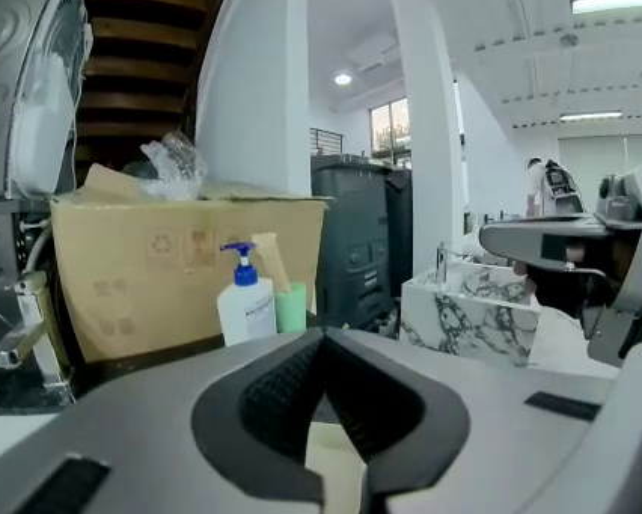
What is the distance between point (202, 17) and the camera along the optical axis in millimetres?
888

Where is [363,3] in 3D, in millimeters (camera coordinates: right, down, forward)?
(747, -4130, 2334)

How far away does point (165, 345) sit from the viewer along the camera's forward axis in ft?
1.233

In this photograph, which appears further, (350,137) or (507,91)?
(350,137)

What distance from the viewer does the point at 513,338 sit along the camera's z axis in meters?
0.549

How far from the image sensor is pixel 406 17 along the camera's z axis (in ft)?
2.980

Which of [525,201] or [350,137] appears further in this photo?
[350,137]

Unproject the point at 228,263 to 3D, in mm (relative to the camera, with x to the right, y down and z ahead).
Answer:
(-170, 14, 405)

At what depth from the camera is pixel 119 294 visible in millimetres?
305

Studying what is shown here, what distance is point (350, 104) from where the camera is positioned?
537.2cm

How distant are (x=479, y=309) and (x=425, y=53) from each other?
4.491 feet

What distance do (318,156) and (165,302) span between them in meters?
0.843

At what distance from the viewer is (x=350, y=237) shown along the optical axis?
42.43 inches

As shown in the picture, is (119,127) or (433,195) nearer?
(433,195)

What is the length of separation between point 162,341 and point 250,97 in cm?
99.4

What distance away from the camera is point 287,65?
61.4 cm

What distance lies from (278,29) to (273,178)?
0.620m
